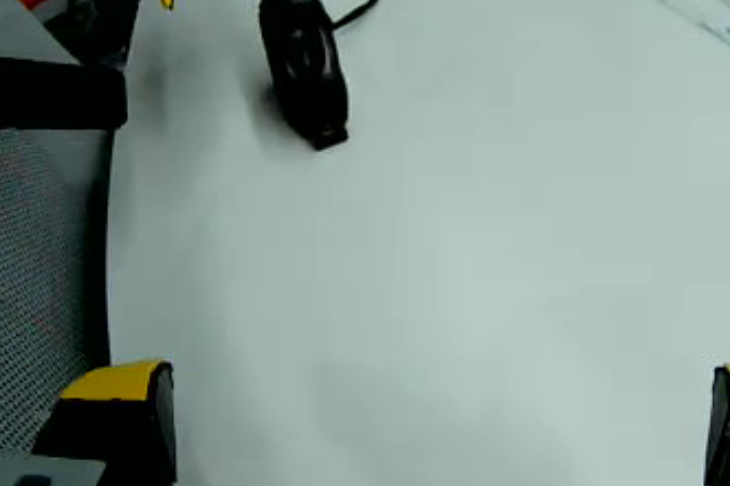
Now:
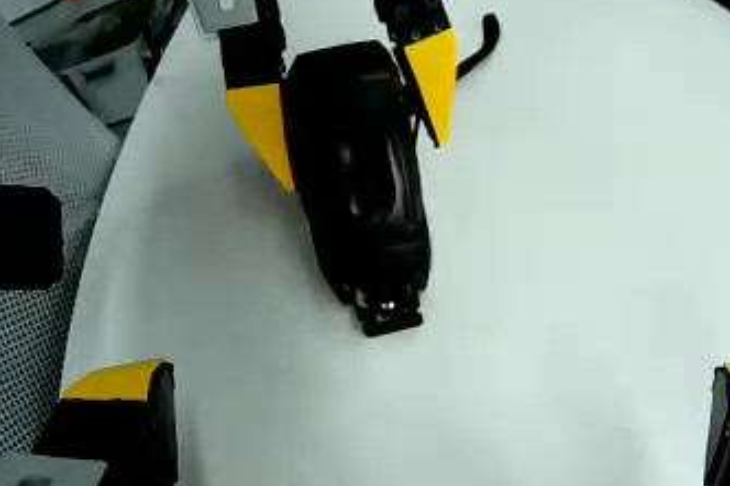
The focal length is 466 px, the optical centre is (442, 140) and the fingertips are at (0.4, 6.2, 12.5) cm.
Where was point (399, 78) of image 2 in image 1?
[322, 5]
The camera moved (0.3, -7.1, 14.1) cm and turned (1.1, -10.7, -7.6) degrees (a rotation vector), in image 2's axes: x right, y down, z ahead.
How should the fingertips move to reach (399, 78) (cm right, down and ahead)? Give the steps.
Same point in image 1: (322, 5)
Lens distortion: too large to triangulate
Depth by eye ≈ 17.0 cm
Right of the camera = (x - centre x) × depth / focal length = (399 - 442) × 17.0 / 466 = -1.6 cm
Down from the camera = (y - centre y) × depth / focal length = (78 - 140) × 17.0 / 466 = -2.3 cm
Offset = (right, down, depth) - fingertips = (-1.6, -2.3, 17.0) - (0.4, 6.2, 12.5) = (-2.0, -8.5, 4.5) cm
Between the fingers? no
